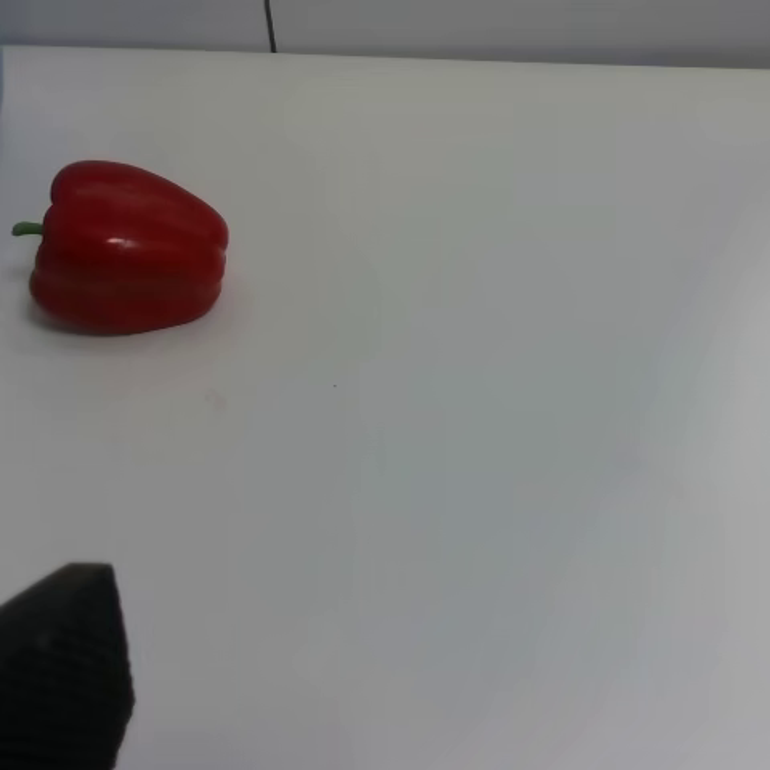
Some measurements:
forward distance from fingertips along the gripper's pointing direction to the bell pepper at (130, 247): 34.8 cm
the bell pepper at (130, 247) L/R of the jaws: left
